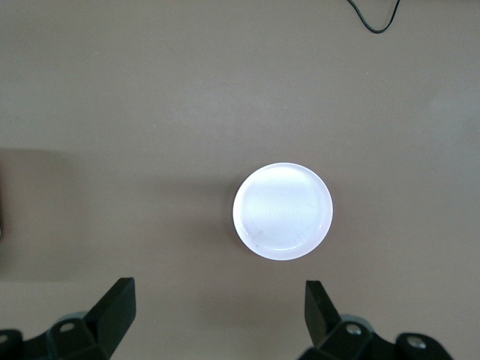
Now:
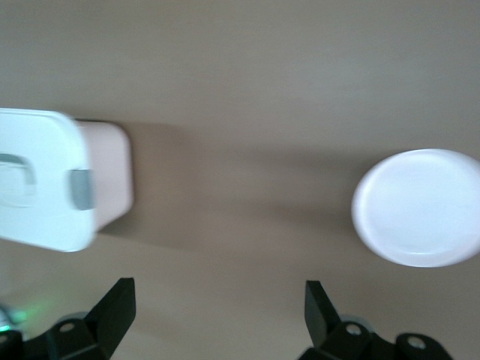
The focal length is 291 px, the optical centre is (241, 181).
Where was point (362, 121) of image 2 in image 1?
[231, 142]
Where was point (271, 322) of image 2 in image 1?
[168, 338]
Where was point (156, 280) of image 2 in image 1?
[36, 321]
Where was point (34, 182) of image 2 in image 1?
out of view
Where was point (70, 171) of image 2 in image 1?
out of view
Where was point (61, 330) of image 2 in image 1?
on the gripper
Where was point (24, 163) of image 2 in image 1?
out of view
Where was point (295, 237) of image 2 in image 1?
[184, 250]
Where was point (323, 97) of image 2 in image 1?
[197, 123]
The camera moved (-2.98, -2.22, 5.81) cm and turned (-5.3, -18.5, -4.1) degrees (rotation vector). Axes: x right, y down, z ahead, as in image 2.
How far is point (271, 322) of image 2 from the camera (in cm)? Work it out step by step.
Same point in image 1: (168, 338)
Lens distortion: small
Corrected for the turn = (168, 338) rotated by (5.3, 18.5, 4.1) degrees = (255, 299)
Disparity in y = 299 - 322 = -23 px
Pixels from centre = 299 - 181 = 118 px
Depth = (focal length · move down - pixels from centre · move ahead) / disparity = (291 · (-2.22) - 118 · 5.81) / (-23) = (-646.02 - 685.58) / (-23) = -1331.6 / (-23) = 57.9 cm
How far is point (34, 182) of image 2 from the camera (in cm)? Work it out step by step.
Same point in image 1: out of view, so can't triangulate
Depth by eye ≈ 48.4 cm
